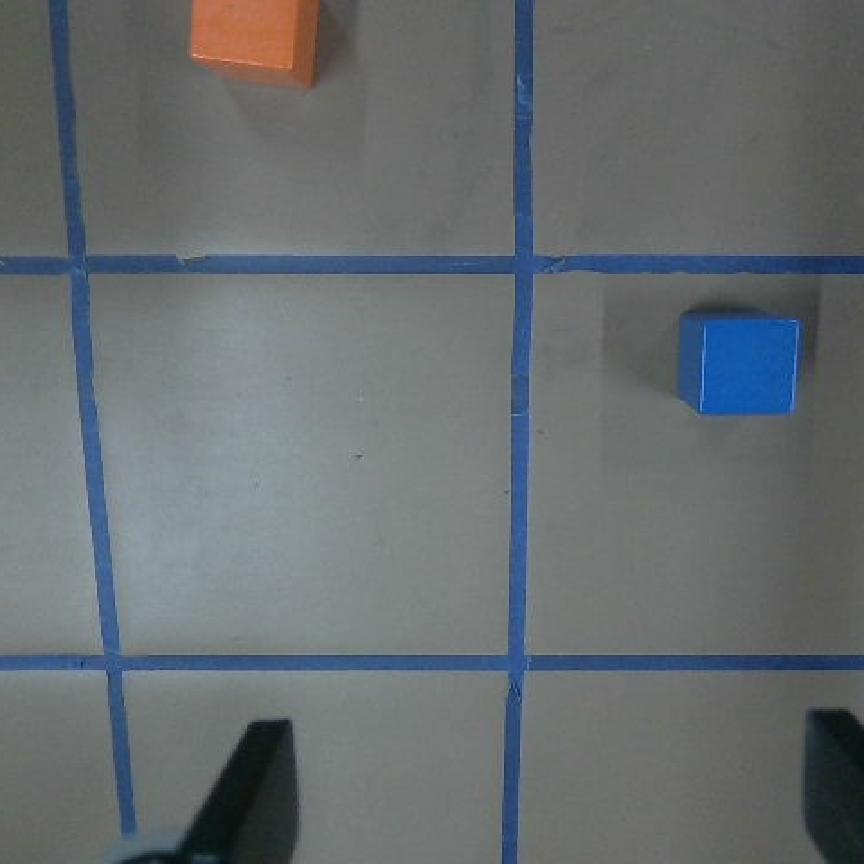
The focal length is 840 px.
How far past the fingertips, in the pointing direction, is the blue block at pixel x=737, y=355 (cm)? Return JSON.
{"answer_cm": 27}
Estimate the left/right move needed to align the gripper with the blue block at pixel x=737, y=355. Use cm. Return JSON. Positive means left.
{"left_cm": -11}
